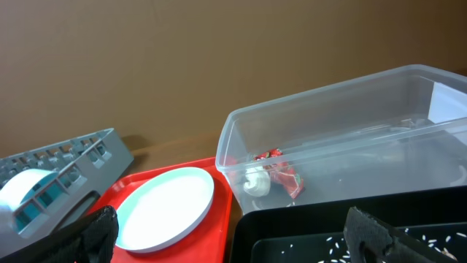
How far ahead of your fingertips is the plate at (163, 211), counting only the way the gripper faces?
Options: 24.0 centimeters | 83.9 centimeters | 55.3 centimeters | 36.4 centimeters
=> 24.0 centimeters
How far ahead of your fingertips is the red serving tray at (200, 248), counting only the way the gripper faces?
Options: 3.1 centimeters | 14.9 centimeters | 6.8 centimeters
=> 14.9 centimeters
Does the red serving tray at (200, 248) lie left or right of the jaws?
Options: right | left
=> left
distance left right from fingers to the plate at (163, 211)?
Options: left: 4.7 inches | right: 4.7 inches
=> left: 4.7 inches
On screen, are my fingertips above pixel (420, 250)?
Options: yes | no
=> yes
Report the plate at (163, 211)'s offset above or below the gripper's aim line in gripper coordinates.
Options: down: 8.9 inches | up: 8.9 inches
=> down: 8.9 inches
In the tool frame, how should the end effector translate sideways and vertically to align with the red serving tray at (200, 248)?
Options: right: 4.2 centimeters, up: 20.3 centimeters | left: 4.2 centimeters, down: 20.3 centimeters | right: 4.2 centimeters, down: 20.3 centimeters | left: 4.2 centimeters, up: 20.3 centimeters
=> left: 4.2 centimeters, down: 20.3 centimeters
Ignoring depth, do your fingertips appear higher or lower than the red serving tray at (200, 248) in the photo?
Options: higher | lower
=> higher
